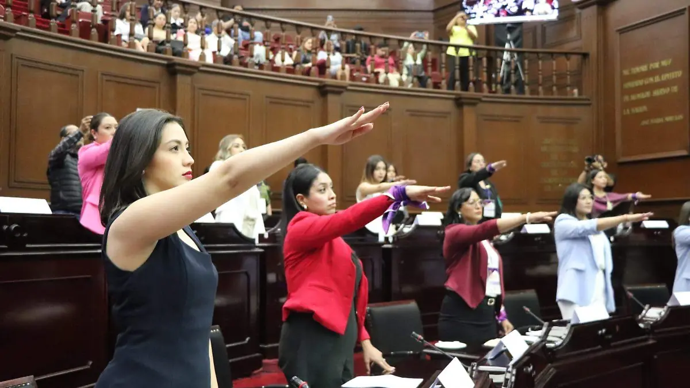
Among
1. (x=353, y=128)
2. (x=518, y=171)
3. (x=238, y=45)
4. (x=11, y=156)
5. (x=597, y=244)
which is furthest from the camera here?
(x=518, y=171)

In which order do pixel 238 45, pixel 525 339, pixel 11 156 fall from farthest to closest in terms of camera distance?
pixel 238 45, pixel 11 156, pixel 525 339

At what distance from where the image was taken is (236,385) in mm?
4105

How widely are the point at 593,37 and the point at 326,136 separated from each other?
8878mm

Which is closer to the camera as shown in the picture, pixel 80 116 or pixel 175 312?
pixel 175 312

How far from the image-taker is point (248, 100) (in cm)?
749

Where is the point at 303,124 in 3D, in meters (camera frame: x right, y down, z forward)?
(-0.48, -0.81, 7.91)

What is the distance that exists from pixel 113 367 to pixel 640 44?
28.5 ft

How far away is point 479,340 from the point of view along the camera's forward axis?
332cm

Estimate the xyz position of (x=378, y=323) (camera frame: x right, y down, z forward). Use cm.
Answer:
(16, 61, 319)

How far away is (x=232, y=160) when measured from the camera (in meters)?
1.06

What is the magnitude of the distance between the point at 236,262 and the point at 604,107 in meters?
6.41

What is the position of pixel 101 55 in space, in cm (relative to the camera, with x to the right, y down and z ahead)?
(-228, -130, 634)

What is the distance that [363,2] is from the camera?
37.8 ft

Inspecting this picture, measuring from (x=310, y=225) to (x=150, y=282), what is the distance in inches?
41.1

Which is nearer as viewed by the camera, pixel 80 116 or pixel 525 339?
pixel 525 339

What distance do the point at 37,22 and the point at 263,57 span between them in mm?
2486

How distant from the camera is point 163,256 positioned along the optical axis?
1189 millimetres

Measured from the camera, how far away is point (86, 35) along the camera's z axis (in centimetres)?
631

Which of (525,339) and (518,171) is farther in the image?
(518,171)

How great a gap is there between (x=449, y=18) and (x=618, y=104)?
11.4 ft

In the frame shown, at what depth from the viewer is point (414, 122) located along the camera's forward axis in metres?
8.66

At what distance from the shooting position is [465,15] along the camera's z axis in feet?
29.9
